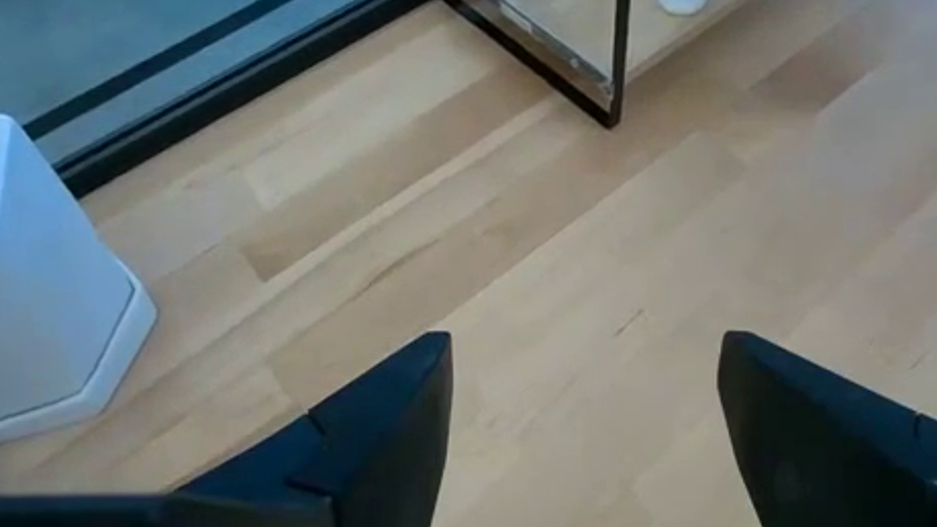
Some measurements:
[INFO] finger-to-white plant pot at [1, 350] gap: 32 cm.
